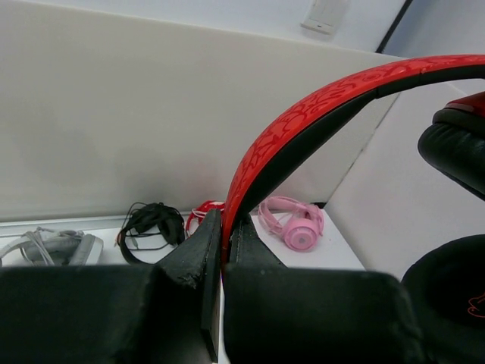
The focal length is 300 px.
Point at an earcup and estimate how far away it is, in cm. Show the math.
Location: (452, 148)
Endpoints: (447, 176), (476, 132)
Size in pixels = sqrt((476 - 447)^2 + (176 - 132)^2) = 53 px
Real size: about 1.9 cm
Distance from the camera = focal length * real size / size in pixels = 300 * 1.9 / 53 = 10.8 cm
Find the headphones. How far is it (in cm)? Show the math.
Location: (300, 233)
Endpoints: (258, 215), (322, 232)
Size in pixels = sqrt((322 - 258)^2 + (232 - 215)^2) = 66 px
Real size: about 20.2 cm
Distance from the camera = focal length * real size / size in pixels = 300 * 20.2 / 66 = 91.8 cm
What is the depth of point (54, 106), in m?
0.55
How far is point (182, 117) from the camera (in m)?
0.66
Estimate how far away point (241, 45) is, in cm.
58.3
